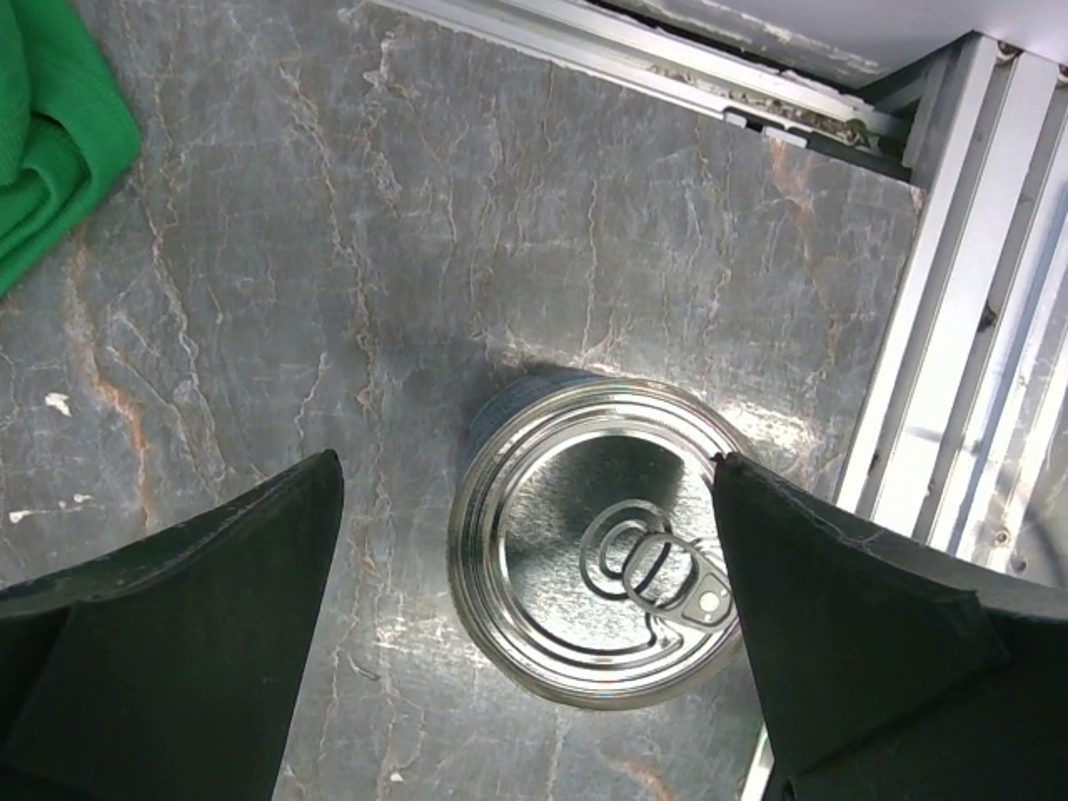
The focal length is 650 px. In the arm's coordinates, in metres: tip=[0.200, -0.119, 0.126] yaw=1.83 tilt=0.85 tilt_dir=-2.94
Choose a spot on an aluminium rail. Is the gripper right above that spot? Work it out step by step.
Aluminium rail: pixel (968, 334)
Where the gripper would land: (522, 467)
Offset right in the image ~ 0.203 m
Offset up in the image ~ 0.040 m
Image right, in the arm's axes = (cos(yaw), sin(yaw)) = (cos(1.83), sin(1.83)) = (-0.256, 0.967)
Image up, in the arm's axes = (-sin(yaw), cos(yaw)) = (-0.967, -0.256)
Move = offset right * image right + offset up * image up = 0.203 * (-0.256, 0.967) + 0.040 * (-0.967, -0.256) = (-0.091, 0.186) m
New position = tip + move = (0.200, -0.119) + (-0.091, 0.186) = (0.109, 0.067) m
Length of the move = sqrt((-0.091)**2 + 0.186**2) = 0.207 m
Lined up (within 0.02 m)? 0.207 >= 0.02, so no
